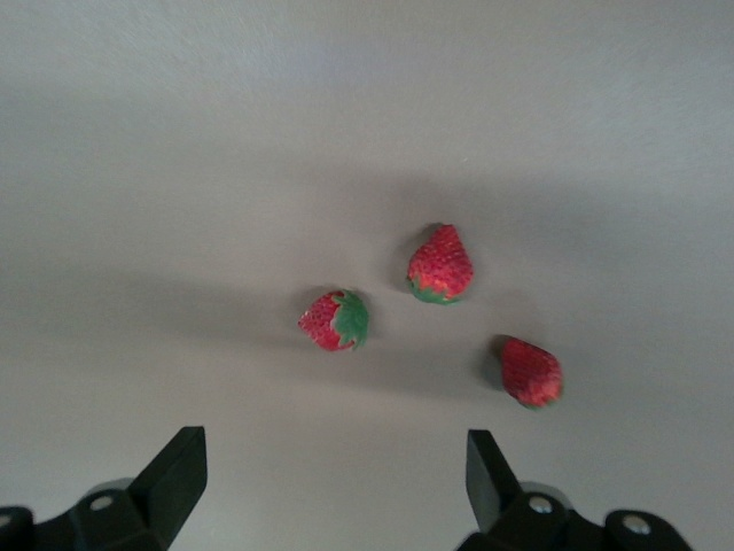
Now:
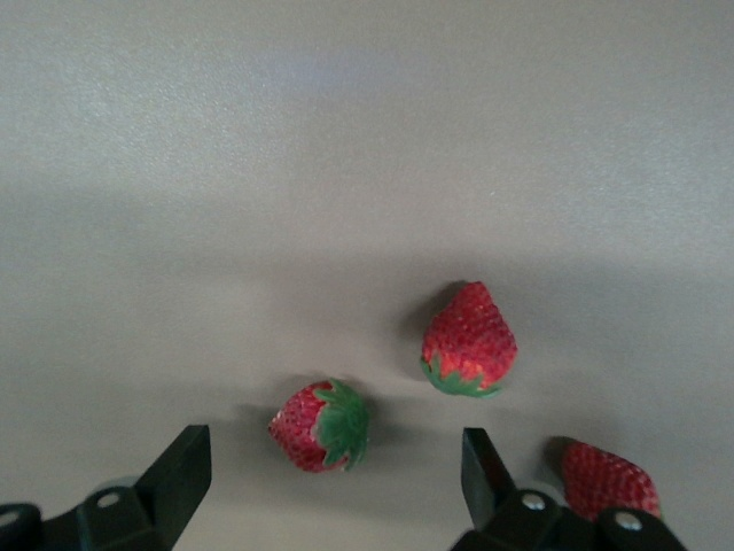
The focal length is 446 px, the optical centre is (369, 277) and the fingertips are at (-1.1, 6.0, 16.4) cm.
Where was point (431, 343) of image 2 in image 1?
[414, 267]
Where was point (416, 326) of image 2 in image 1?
[404, 253]
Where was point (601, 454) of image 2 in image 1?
[527, 346]
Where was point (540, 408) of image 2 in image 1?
[488, 313]
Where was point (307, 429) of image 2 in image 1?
[328, 322]
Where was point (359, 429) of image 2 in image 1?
[362, 323]
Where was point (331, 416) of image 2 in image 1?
[344, 314]
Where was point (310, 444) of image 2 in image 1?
[329, 332]
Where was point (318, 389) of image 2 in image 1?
[334, 296]
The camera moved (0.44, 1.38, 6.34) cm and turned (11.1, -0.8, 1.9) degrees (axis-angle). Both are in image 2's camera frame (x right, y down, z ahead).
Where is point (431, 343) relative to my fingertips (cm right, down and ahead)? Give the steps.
In image 1: (414, 267)
Lens distortion: small, but the point shifts too little to triangulate reliably
Estimated depth ≈ 14.9 cm
Right of the camera = (x - centre x) × depth / focal length = (431 - 369) × 14.9 / 446 = 2.1 cm
Down from the camera = (y - centre y) × depth / focal length = (343 - 277) × 14.9 / 446 = 2.2 cm
Offset = (right, down, depth) - fingertips = (2.1, 2.2, 14.9) - (-1.1, 6.0, 16.4) = (3.2, -3.8, -1.5) cm
Would the fingertips close on that exact spot? no
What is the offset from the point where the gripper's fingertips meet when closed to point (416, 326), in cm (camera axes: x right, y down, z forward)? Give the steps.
In image 1: (404, 253)
Lens distortion: small
Corrected for the turn = (404, 253) rotated by (-11.1, 0.8, -1.9) degrees = (411, 339)
Parallax in y = 339 - 326 = 13 px
Pixels from centre = 339 - 277 = 62 px
Depth = (focal length × move down - pixels from centre × move ahead) / parallax = (446 × 1.38 - 62 × 6.34) / 13 = (615.48 - 393.08) / 13 = 222.4 / 13 = 17.1 cm
Right of the camera = (x - centre x) × depth / focal length = (416 - 369) × 17.1 / 446 = 1.8 cm
Down from the camera = (y - centre y) × depth / focal length = (326 - 277) × 17.1 / 446 = 1.9 cm
Offset = (right, down, depth) - fingertips = (1.8, 1.9, 17.1) - (-1.1, 6.0, 16.4) = (2.9, -4.1, 0.7) cm
Would the fingertips close on that exact spot? no
